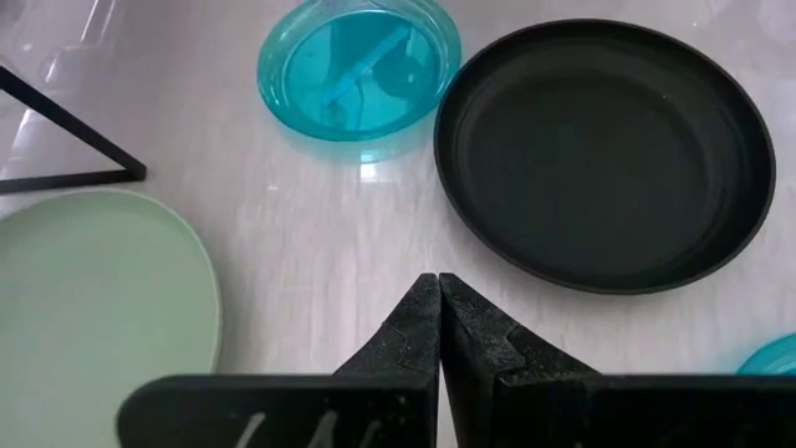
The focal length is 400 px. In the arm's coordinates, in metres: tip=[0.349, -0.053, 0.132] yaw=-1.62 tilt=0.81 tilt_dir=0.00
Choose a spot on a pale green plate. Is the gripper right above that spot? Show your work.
Pale green plate: at (112, 310)
Going straight down, the gripper lands at: (432, 364)
Offset right in the picture ≈ -0.202 m
Offset up in the picture ≈ 0.035 m
Picture right, in the arm's axes = (cos(yaw), sin(yaw)) = (cos(-1.62), sin(-1.62)) = (-0.049, -0.999)
Picture up, in the arm's axes = (-sin(yaw), cos(yaw)) = (0.999, -0.049)
Move = offset right · picture right + offset up · picture up = -0.202 · (-0.049, -0.999) + 0.035 · (0.999, -0.049) = (0.045, 0.200) m
Target = tip + move = (0.349, -0.053) + (0.045, 0.200) = (0.394, 0.147) m
Length of the move = √(0.045² + 0.200²) = 0.205 m
Lined up (within 0.02 m)? 0.205 ≥ 0.02, so no
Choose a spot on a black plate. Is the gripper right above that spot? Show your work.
Black plate: at (603, 149)
Going straight down, the gripper lands at: (432, 364)
Offset right in the picture ≈ 0.118 m
Offset up in the picture ≈ 0.131 m
Picture right, in the arm's axes = (cos(yaw), sin(yaw)) = (cos(-1.62), sin(-1.62)) = (-0.049, -0.999)
Picture up, in the arm's axes = (-sin(yaw), cos(yaw)) = (0.999, -0.049)
Move = offset right · picture right + offset up · picture up = 0.118 · (-0.049, -0.999) + 0.131 · (0.999, -0.049) = (0.125, -0.124) m
Target = tip + move = (0.349, -0.053) + (0.125, -0.124) = (0.474, -0.177) m
Length of the move = √(0.125² + (-0.124)²) = 0.176 m
Lined up (within 0.02 m)? 0.176 ≥ 0.02, so no
